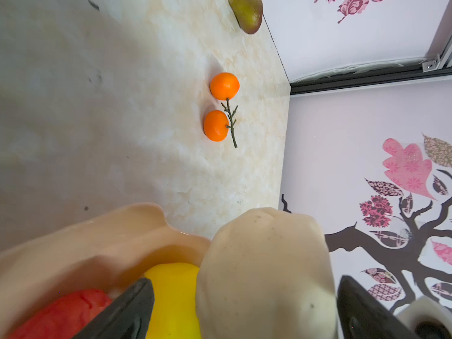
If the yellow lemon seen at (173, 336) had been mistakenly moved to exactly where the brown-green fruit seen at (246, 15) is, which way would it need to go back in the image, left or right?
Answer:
left
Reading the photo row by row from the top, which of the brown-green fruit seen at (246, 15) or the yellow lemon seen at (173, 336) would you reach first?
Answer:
the brown-green fruit
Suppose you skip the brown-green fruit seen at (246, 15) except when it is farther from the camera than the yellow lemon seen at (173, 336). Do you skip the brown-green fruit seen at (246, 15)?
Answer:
no
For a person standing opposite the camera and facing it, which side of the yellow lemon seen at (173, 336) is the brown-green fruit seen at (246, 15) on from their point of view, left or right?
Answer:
left
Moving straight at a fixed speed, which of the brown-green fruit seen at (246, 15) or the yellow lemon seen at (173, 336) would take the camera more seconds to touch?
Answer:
the brown-green fruit
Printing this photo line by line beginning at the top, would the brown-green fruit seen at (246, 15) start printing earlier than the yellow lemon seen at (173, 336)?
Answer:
yes
